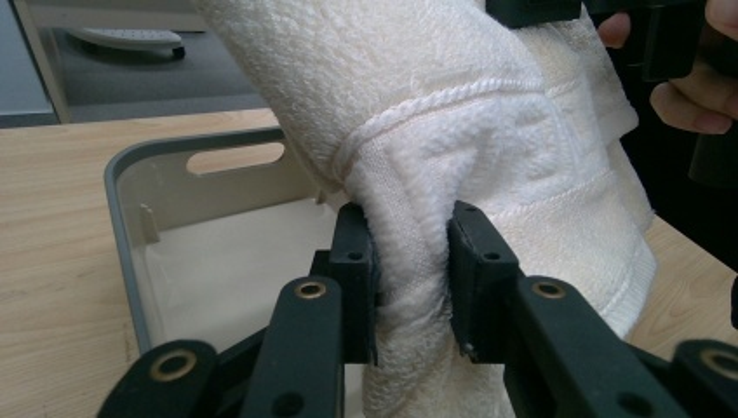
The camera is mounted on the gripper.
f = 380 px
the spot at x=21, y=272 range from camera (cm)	27.6
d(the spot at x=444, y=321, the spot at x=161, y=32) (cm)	197.2
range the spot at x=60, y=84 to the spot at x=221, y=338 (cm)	143.5
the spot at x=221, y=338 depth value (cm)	27.3
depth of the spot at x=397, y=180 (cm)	8.9
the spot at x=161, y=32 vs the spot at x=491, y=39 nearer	spot at x=491, y=39
